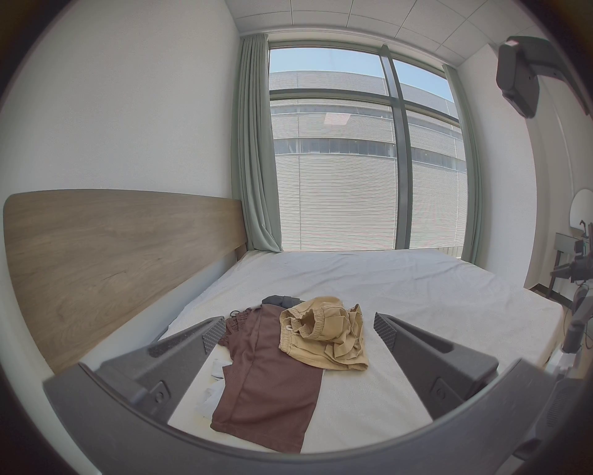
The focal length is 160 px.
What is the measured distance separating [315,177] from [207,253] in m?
1.165

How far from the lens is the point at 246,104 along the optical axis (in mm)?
1164

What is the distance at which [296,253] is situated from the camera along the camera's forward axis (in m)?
1.391

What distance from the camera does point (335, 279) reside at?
880 millimetres

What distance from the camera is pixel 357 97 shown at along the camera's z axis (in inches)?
51.43

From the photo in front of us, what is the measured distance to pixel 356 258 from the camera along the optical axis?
1.242 m

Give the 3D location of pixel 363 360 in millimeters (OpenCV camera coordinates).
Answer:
(179, 326, 343)

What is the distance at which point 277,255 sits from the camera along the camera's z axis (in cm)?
134.4

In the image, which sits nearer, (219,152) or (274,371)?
(274,371)

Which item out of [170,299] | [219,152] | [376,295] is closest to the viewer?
[170,299]

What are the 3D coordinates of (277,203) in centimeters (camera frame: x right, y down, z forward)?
(-16.6, -30.3, 139.4)

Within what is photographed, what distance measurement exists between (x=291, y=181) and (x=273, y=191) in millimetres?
242

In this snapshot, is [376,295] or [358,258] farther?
[358,258]

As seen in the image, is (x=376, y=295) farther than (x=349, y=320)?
Yes

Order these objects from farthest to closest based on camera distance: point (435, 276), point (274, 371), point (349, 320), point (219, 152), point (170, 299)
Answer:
point (219, 152), point (435, 276), point (170, 299), point (349, 320), point (274, 371)

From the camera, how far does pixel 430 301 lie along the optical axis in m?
0.563

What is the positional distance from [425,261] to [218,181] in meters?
1.723

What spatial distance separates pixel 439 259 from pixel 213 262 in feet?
5.690

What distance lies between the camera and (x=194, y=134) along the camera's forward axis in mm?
733

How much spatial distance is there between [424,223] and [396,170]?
0.651 m

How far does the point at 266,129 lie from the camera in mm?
1233

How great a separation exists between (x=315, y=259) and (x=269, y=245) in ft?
1.432

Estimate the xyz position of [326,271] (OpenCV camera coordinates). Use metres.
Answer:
(0.190, 0.213, 0.991)
